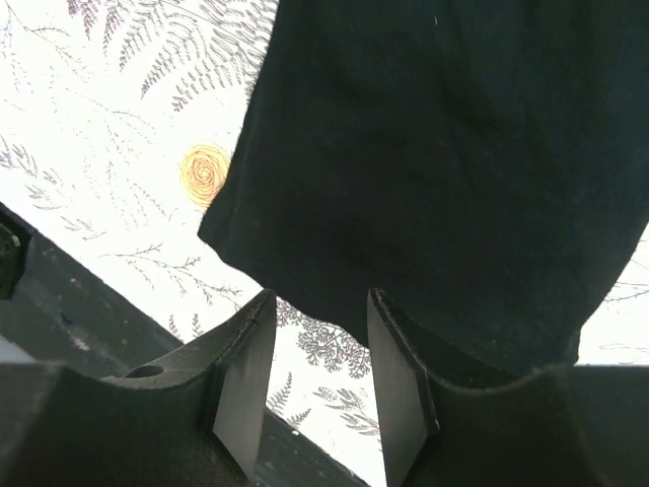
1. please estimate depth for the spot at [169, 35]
20 cm
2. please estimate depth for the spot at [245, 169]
21 cm
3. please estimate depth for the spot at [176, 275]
25 cm
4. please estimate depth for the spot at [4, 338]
33 cm
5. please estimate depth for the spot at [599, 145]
14 cm
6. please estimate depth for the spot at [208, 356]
8 cm
